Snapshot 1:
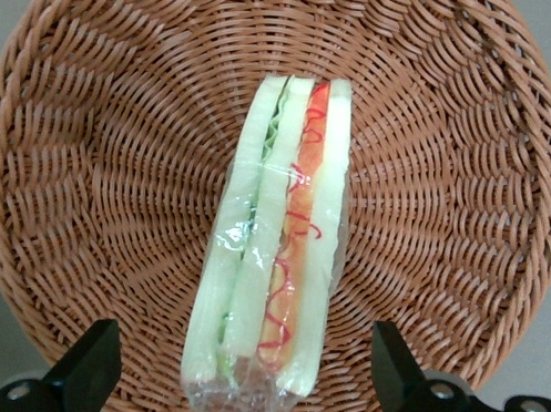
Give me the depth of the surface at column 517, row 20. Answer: Estimated at 18.5 centimetres.
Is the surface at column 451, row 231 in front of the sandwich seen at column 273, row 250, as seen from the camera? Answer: No.
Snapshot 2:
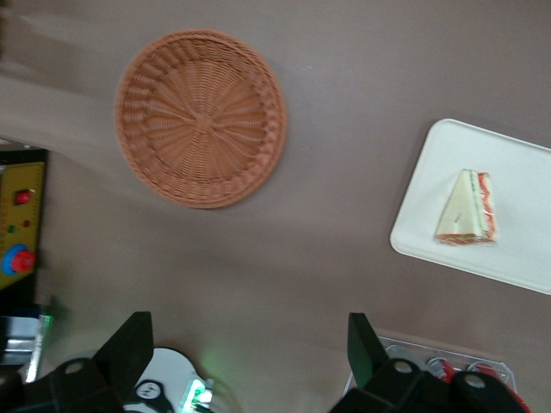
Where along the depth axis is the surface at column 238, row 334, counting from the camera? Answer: The depth is 70.9 centimetres.
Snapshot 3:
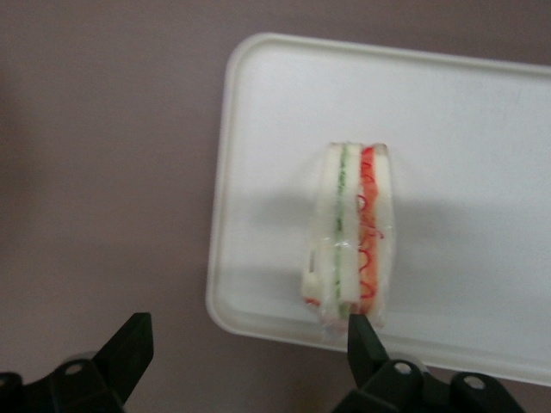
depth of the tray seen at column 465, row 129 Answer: That's 27.5 centimetres.
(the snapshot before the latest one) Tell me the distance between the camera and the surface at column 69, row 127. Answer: Approximately 62.2 centimetres.
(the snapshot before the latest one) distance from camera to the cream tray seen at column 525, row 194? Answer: Somewhere near 62.6 centimetres.
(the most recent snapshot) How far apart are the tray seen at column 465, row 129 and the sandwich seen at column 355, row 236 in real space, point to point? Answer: Roughly 14.4 centimetres in a straight line.
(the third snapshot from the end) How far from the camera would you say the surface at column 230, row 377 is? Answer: 15.1 centimetres.
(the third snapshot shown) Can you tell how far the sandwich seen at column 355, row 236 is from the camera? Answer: Somewhere near 22.4 centimetres.
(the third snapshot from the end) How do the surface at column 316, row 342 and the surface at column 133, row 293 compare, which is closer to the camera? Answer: The nearer one is the surface at column 316, row 342.
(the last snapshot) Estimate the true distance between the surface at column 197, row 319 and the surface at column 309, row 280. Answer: My estimate is 15.9 centimetres.
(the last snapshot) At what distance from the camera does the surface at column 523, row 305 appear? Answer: I'd say 30.3 centimetres.
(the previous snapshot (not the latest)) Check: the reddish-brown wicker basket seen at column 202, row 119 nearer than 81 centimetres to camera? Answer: Yes.
